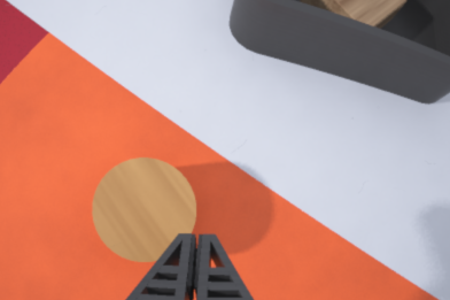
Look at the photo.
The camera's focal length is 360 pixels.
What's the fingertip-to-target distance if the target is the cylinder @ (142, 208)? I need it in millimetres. 65 mm.
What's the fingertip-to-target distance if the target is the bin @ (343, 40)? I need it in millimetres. 147 mm.
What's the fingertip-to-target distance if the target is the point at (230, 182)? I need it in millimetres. 96 mm.
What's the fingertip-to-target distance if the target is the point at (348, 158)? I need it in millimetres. 139 mm.
